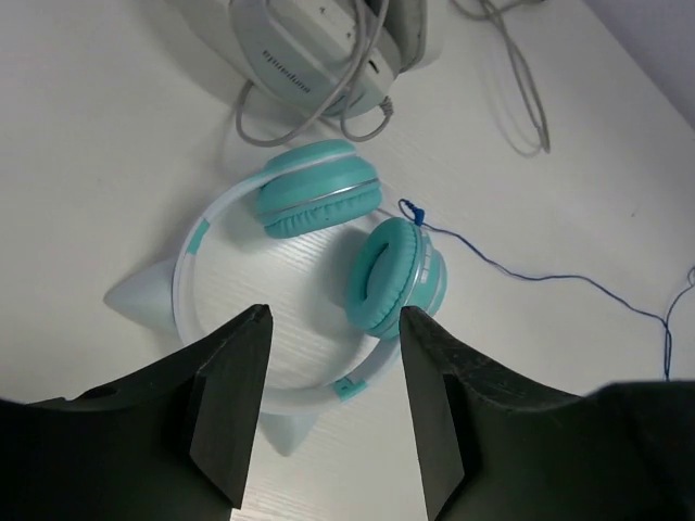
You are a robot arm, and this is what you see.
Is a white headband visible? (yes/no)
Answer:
yes
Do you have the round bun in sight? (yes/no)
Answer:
no
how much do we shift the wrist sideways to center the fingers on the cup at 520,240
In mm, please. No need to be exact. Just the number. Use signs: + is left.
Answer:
cup not visible
